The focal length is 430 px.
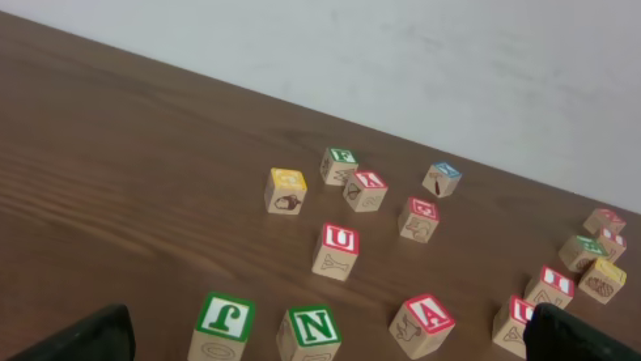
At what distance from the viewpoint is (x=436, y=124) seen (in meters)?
0.620

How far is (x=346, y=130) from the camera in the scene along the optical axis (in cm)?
59.7

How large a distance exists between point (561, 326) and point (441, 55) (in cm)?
54.0

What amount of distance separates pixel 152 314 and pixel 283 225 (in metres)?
0.142

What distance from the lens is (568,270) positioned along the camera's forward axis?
0.466 meters

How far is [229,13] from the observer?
564 mm

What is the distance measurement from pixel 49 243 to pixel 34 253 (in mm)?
11

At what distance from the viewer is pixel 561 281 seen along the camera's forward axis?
0.386 metres

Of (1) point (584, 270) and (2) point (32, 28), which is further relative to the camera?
(2) point (32, 28)

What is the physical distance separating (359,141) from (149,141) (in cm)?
26.8

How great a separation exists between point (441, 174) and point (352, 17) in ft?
0.770

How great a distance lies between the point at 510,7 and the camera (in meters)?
0.534

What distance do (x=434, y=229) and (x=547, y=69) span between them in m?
0.297

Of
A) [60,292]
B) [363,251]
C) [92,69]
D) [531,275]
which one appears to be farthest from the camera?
[92,69]

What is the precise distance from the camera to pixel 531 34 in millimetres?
548

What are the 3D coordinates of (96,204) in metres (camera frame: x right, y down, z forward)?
(-0.178, 0.019, 0.338)

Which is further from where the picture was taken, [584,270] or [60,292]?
[584,270]

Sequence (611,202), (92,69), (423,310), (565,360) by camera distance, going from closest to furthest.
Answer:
(565,360) → (423,310) → (92,69) → (611,202)

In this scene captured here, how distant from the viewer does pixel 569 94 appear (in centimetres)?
58.4

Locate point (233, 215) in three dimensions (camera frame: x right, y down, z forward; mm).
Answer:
(-77, 31, 378)

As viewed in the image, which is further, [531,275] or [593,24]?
[593,24]

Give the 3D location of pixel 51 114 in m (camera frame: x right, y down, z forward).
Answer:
(-0.266, -0.066, 0.421)

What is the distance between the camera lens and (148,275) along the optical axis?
0.978ft
